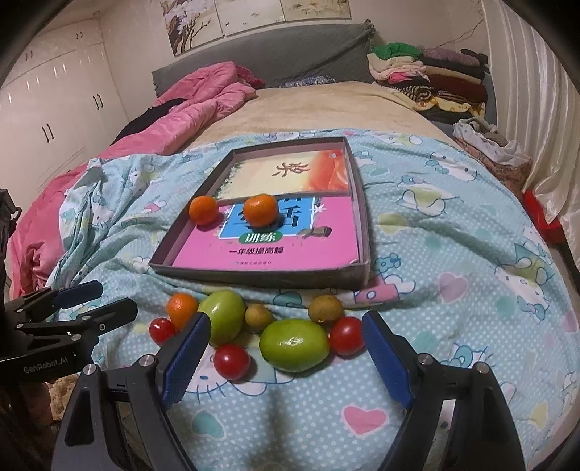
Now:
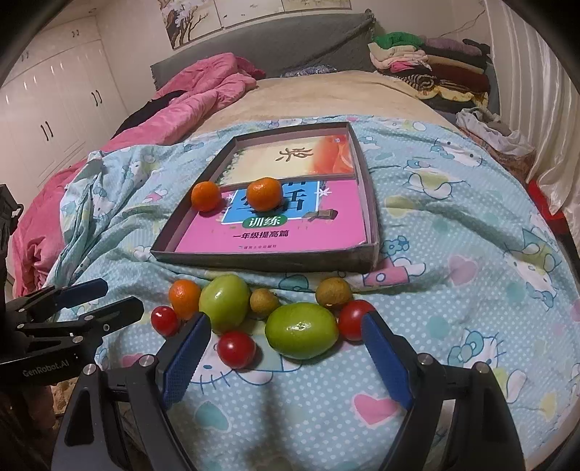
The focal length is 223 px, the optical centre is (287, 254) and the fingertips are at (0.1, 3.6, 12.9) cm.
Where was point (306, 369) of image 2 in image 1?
[298, 381]
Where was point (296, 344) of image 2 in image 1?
[288, 358]
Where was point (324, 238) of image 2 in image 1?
[318, 255]
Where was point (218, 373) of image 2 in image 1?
[214, 384]
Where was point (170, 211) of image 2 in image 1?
[168, 223]
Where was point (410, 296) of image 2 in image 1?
[400, 312]
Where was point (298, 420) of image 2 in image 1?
[290, 430]
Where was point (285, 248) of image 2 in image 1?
[279, 265]
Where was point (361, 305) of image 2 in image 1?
[352, 322]
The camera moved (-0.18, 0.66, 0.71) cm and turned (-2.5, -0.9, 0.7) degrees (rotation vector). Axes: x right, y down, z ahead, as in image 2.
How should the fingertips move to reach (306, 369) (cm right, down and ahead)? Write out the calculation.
In image 1: (298, 381)
Lens distortion: too large to triangulate
Depth ~ 14.8 cm
Right of the camera ~ 1.3 cm
Down from the camera ~ 8.5 cm
From the fingertips = (right, down, depth) - fingertips = (1.3, 8.5, 14.8) - (0.1, 3.6, 12.9) = (1.2, 4.9, 1.9) cm
Between the fingers? no
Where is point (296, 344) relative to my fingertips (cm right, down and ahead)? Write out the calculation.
In image 1: (288, 358)
Lens distortion: small
With the camera's turn undone = (288, 358) rotated by (2.5, 0.9, -0.7) degrees = (293, 346)
Disparity in x = 293 - 296 = -3 px, too small to triangulate
Depth ~ 14.2 cm
Right of the camera ~ 0.6 cm
Down from the camera ~ 6.1 cm
From the fingertips = (right, down, depth) - fingertips = (0.6, 6.1, 14.2) - (0.1, 3.6, 12.9) = (0.5, 2.5, 1.3) cm
Between the fingers? no
